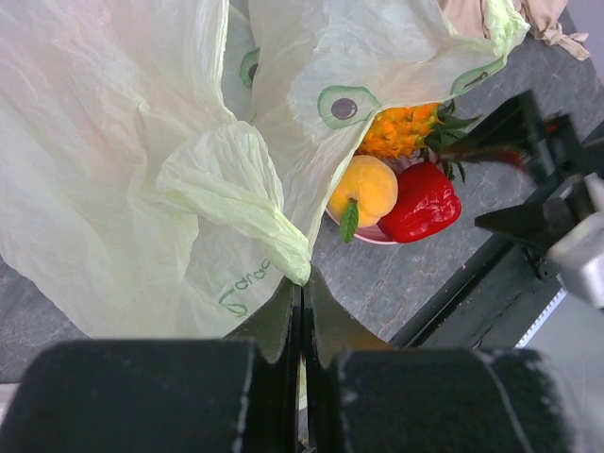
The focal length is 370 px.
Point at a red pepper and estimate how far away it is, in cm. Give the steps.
Position in the image: (428, 205)
Endpoints: (380, 228), (449, 182)
Size in the image = √((449 − 380)² + (228 − 182)²) = 83 px
Actual size ≈ 9.0 cm
Depth = focal length × actual size / size in the image = 370 × 9.0 / 83 = 40.1 cm
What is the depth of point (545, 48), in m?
0.608
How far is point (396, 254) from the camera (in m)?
0.471
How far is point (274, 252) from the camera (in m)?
0.123
